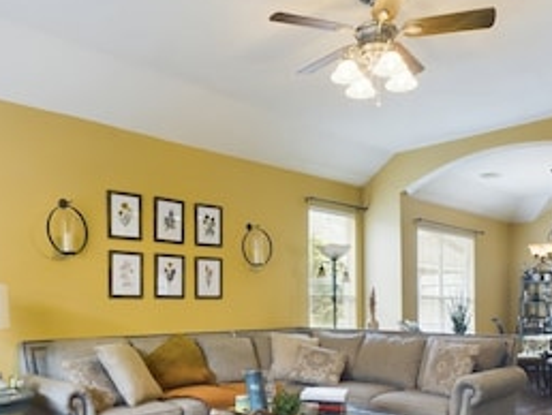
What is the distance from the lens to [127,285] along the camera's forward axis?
4651 millimetres

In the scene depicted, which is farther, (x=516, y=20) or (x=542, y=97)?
(x=542, y=97)

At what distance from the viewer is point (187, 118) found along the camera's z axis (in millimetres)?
5003

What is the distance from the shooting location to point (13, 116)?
413 cm

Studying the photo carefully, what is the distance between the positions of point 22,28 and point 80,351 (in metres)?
2.27

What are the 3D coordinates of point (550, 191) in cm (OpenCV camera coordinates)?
(451, -17, 945)

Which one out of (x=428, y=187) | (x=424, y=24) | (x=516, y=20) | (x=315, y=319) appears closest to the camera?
(x=424, y=24)

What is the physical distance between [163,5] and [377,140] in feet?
11.1

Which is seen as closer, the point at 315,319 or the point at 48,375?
the point at 48,375

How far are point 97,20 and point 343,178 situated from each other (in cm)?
384

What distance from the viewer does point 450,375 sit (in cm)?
410

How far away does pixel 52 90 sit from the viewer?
4.19 meters

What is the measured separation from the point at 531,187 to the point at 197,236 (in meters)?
6.30

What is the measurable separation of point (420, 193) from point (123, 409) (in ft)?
18.6

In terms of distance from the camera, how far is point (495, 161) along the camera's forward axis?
7.60 metres

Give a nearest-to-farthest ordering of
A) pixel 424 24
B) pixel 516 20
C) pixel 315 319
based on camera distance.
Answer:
pixel 424 24 → pixel 516 20 → pixel 315 319

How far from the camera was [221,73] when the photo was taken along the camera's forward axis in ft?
14.7

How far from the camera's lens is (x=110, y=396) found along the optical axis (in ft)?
11.9

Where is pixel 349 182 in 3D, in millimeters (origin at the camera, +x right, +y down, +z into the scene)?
(885, -244, 6946)

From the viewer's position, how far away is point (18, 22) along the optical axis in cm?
366

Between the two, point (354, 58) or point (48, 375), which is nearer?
point (354, 58)

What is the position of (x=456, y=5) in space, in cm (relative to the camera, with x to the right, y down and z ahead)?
(106, -117, 353)

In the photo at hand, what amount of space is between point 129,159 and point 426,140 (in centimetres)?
334
